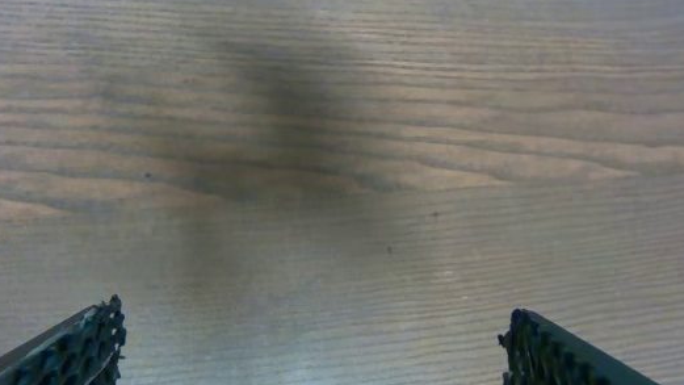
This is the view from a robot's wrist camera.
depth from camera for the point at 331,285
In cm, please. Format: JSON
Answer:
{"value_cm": 24.4}
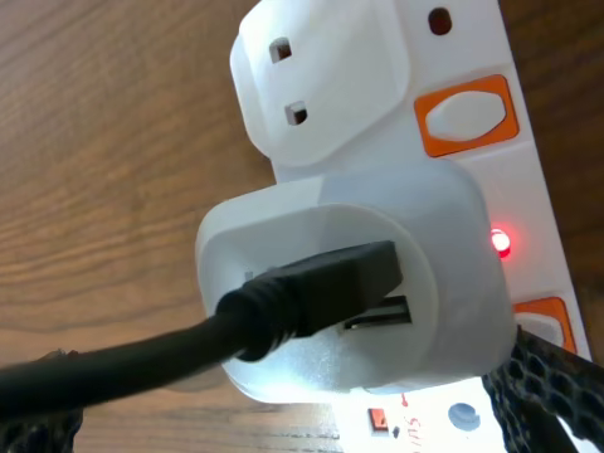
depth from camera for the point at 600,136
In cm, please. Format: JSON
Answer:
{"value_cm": 11.0}
